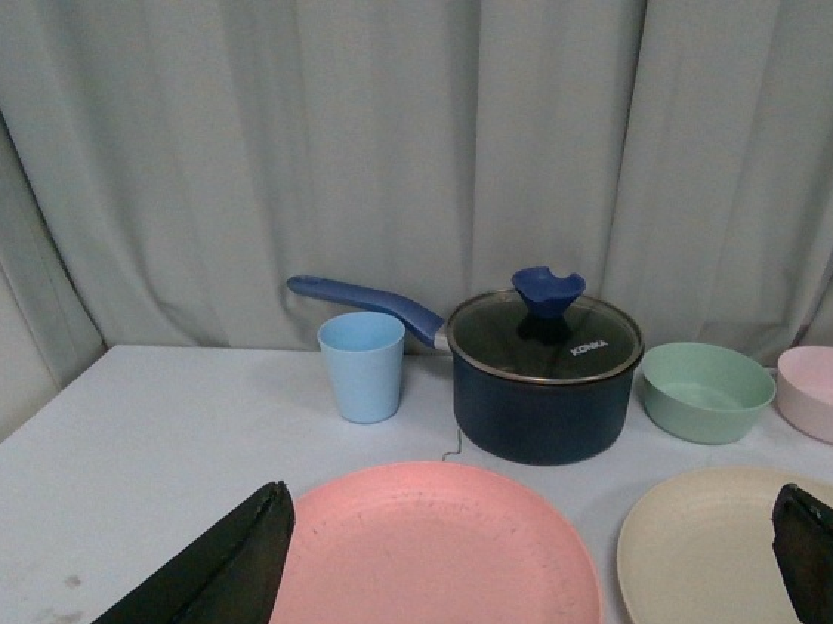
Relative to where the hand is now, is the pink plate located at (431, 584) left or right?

Left

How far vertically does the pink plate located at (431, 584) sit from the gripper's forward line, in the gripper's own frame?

25.7 cm down

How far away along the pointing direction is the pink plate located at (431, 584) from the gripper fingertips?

19.1 cm

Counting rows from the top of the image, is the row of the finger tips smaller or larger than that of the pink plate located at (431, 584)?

Smaller

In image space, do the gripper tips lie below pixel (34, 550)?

No

